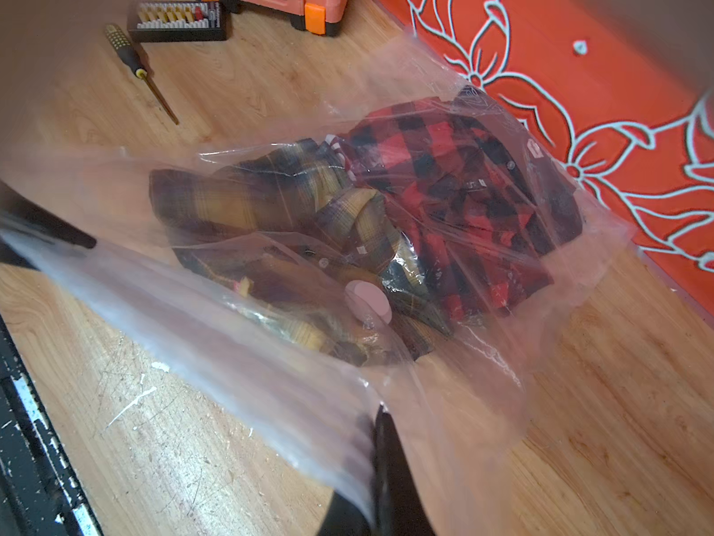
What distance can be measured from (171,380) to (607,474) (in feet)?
1.683

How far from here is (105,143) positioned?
1.452ft

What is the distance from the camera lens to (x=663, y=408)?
0.367 metres

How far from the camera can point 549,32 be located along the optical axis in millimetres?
417

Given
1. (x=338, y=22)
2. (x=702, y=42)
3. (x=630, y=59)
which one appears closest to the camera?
(x=702, y=42)

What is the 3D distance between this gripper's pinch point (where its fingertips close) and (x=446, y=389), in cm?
29.3

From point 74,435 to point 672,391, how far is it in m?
0.709

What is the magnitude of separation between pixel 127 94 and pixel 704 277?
912 mm

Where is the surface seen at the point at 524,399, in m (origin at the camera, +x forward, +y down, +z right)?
(0.361, 0.151, 0.208)

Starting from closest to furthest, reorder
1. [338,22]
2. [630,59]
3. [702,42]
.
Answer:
[702,42] → [630,59] → [338,22]

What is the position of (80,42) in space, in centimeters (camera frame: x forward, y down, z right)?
(50.1, -33.5, -43.7)

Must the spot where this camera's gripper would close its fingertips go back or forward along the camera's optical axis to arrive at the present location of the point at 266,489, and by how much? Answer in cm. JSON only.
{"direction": "forward", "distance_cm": 22.3}

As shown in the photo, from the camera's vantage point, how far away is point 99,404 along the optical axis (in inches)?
13.28

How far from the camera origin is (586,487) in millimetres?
333

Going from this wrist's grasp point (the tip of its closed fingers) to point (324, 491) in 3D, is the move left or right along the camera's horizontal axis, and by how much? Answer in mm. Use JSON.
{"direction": "left", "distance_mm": 39}

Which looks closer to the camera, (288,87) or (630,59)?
(630,59)

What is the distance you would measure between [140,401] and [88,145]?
1.111 ft

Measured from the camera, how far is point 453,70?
548 millimetres

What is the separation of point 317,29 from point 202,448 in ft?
2.013

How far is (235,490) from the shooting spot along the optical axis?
318mm

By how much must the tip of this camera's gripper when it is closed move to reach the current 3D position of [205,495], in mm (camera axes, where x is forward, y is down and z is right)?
(219, 163, -157)

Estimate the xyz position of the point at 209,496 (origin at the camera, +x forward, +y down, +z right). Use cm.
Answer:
(31.5, 21.3, -14.7)

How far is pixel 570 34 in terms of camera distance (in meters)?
0.398

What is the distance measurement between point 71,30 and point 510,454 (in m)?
0.863

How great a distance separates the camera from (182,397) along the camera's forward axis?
1.127ft

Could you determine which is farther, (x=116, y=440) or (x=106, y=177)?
(x=106, y=177)

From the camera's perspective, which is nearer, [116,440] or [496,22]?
[116,440]
